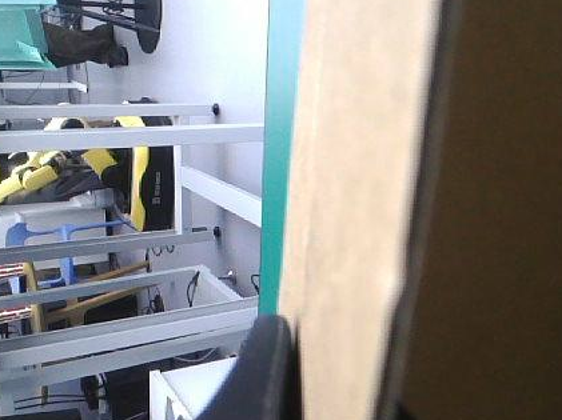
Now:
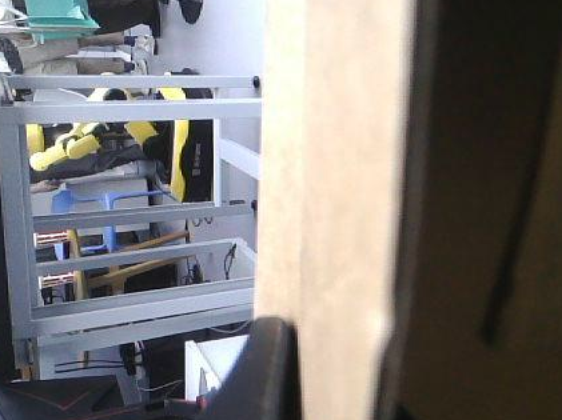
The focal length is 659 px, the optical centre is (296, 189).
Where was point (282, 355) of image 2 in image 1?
on the gripper
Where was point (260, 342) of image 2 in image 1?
on the gripper
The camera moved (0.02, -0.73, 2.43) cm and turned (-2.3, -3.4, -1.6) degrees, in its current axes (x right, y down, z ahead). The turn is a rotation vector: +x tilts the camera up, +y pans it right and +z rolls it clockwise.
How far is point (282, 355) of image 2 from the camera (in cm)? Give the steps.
Match in image 1: it moves with the camera, so can't triangulate
Depth ≈ 9.9 cm
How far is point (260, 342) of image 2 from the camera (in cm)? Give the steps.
Match in image 1: it moves with the camera, so can't triangulate
Depth ≈ 10.3 cm
